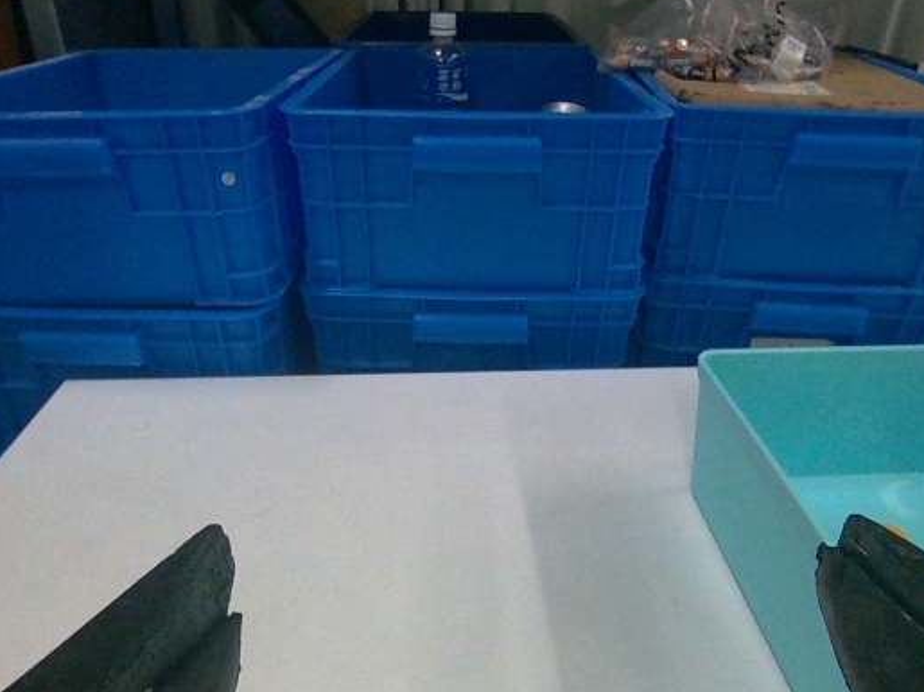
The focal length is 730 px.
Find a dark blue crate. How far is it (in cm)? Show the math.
Position in the image: (406, 330)
Edges: (314, 330), (628, 330)
Apparent size = 628 - 314 = 314 px
Actual size ~ 29.3 cm
Depth = focal length * actual size / apparent size = 730 * 29.3 / 314 = 68.1 cm
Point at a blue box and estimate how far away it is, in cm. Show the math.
Position in the image: (497, 196)
Edges: (300, 168), (652, 168)
Apparent size = 652 - 300 = 352 px
Actual size ~ 29.1 cm
Depth = focal length * actual size / apparent size = 730 * 29.1 / 352 = 60.3 cm
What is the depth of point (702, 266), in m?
0.684
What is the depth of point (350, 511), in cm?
47.8
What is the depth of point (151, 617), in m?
0.080
